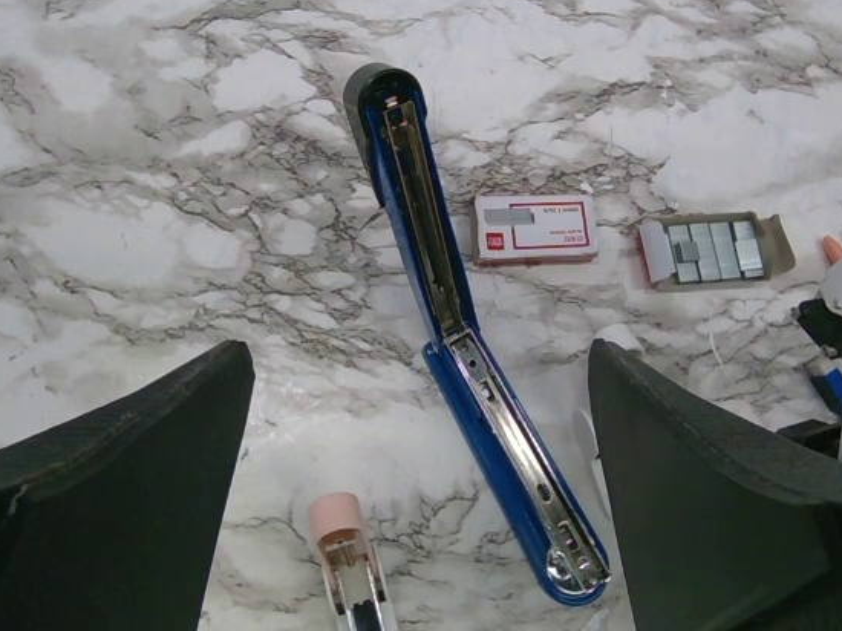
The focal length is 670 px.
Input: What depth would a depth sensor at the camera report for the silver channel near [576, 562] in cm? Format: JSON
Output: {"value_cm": 32}
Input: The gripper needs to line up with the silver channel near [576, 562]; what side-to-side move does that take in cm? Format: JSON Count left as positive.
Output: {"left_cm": -7}
